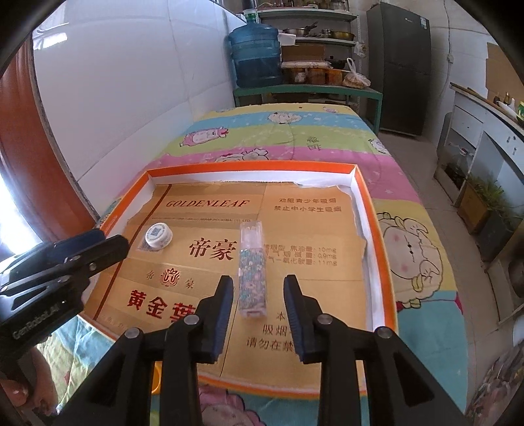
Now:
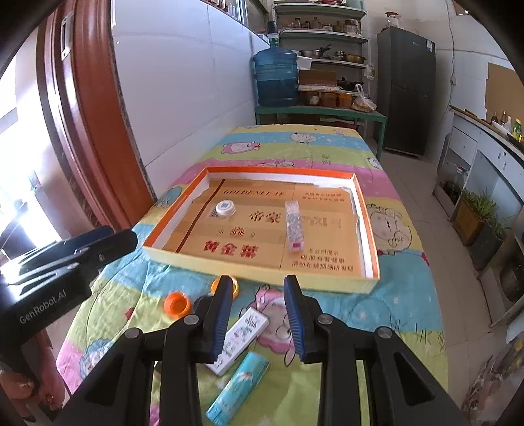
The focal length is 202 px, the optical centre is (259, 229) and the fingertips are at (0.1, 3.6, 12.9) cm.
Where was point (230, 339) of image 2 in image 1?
out of view
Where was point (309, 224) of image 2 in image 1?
[283, 262]
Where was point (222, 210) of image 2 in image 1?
[152, 240]
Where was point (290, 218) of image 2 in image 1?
[245, 259]
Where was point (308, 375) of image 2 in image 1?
out of view
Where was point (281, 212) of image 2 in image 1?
[236, 239]
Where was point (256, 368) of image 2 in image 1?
out of view
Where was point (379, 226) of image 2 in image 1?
[397, 255]
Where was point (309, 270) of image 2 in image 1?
[275, 356]
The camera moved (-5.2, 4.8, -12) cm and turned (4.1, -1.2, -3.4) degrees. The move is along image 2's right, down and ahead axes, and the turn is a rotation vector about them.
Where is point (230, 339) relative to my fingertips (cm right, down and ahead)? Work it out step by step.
Same point in image 1: out of view, so can't triangulate
Estimated depth: about 17.2 cm
Right of the camera: about -2.8 cm
Down from the camera: about 10.7 cm
From the fingertips = (right, down, depth) - fingertips = (-2.8, 10.7, 17.2) - (0.1, 3.6, 12.9) = (-2.9, 7.1, 4.3) cm
Between the fingers? no
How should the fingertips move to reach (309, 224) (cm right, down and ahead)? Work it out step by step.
Same point in image 1: (283, 262)
Lens distortion: small
With the camera's turn undone = (283, 262) rotated by (-4.1, 1.2, 3.4) degrees = (285, 279)
Disparity in y = 279 - 224 = 55 px
Pixels from centre = 279 - 229 = 50 px
Depth = (focal length * move down - pixels from centre * move ahead) / disparity = (202 * 4.8 - 50 * (-12)) / 55 = (969.6 - (-600)) / 55 = 1569.6 / 55 = 28.5 cm
Right of the camera: about 7.2 cm
Down from the camera: about -0.6 cm
From the fingertips = (right, down, depth) - fingertips = (7.2, -0.6, 28.5) - (0.1, 3.6, 12.9) = (7.1, -4.2, 15.6) cm
Between the fingers? no
